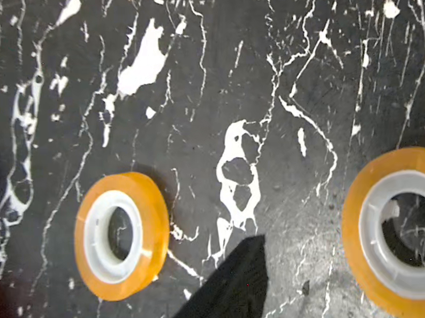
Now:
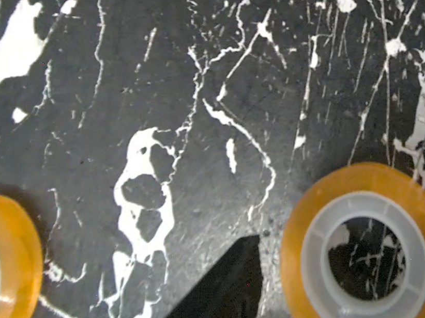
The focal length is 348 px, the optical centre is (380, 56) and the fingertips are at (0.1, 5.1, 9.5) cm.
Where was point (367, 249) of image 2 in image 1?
[415, 223]
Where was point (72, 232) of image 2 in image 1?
[188, 201]
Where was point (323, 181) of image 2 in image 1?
[375, 162]
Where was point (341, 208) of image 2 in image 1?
[390, 185]
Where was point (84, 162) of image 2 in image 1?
[195, 148]
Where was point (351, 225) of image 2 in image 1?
[400, 200]
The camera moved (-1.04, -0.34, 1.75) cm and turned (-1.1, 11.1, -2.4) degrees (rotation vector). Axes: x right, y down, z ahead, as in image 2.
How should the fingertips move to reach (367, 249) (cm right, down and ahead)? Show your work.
In image 1: (415, 223)
Lens distortion: small
With the camera's turn undone = (415, 223) rotated by (1.1, -11.1, 2.4) degrees = (341, 215)
Shift in y = 215 − 249 = -34 px
Pixels from centre = 215 − 56 = 159 px
Depth = (focal length × move down − pixels from centre × move ahead) ÷ shift = (348 × (-0.34) − 159 × 1.75) ÷ (-34) = (-118.32 − 278.25) ÷ (-34) = -396.57 ÷ (-34) = 11.7 cm
Right of the camera ≈ -0.4 cm
Down from the camera ≈ 6.1 cm
From the fingertips = (right, down, depth) − fingertips = (-0.4, 6.1, 11.7) − (0.1, 5.1, 9.5) = (-0.5, 1.0, 2.2) cm
Between the fingers? no
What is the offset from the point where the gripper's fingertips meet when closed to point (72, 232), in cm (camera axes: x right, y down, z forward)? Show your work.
In image 1: (188, 201)
Lens distortion: small
With the camera's turn undone = (188, 201) rotated by (1.1, -11.1, 2.4) degrees = (83, 203)
Shift in y = 203 − 232 = -29 px
Pixels from centre = 203 − 56 = 147 px
Depth = (focal length × move down − pixels from centre × move ahead) ÷ shift = (348 × (-0.34) − 147 × 1.75) ÷ (-29) = (-118.32 − 257.25) ÷ (-29) = -375.57 ÷ (-29) = 13.0 cm
Right of the camera ≈ -11.6 cm
Down from the camera ≈ 6.1 cm
From the fingertips = (right, down, depth) − fingertips = (-11.6, 6.1, 13.0) − (0.1, 5.1, 9.5) = (-11.7, 1.0, 3.5) cm
Between the fingers? no
